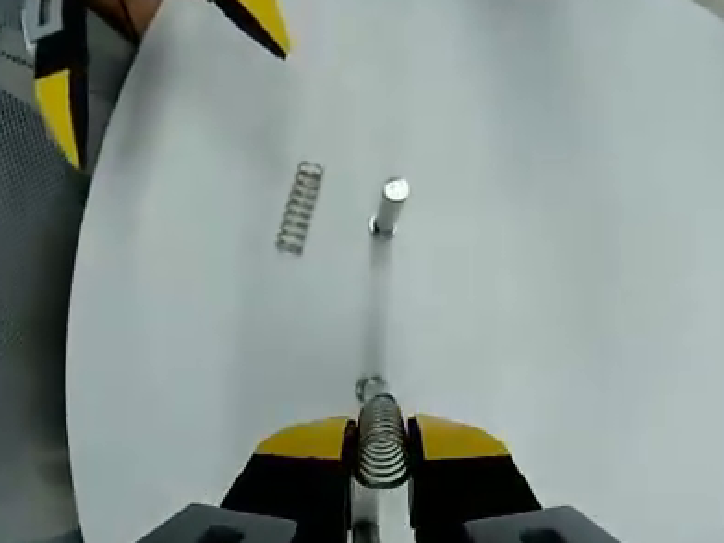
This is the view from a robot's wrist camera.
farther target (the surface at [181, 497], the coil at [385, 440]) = The surface at [181, 497].
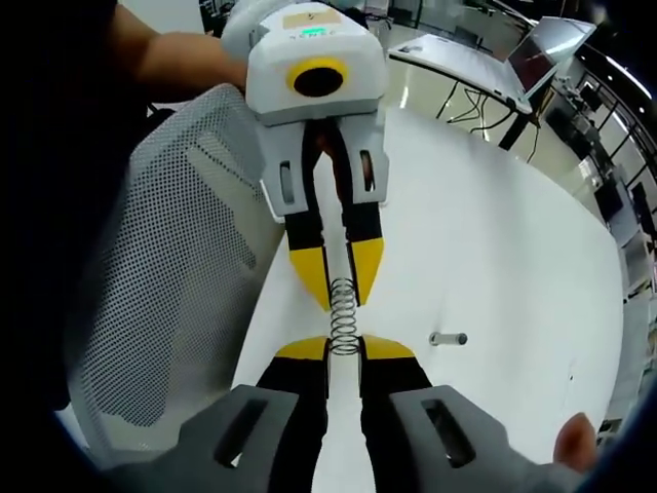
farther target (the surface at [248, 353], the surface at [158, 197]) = The surface at [248, 353].
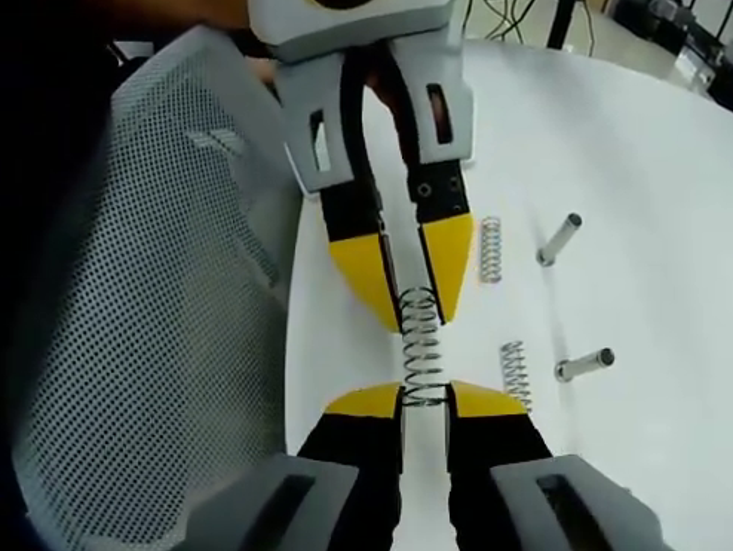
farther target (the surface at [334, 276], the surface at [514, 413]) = The surface at [334, 276].
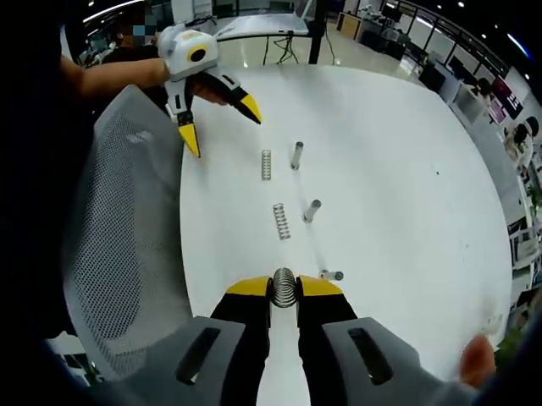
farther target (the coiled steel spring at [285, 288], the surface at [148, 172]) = The surface at [148, 172].
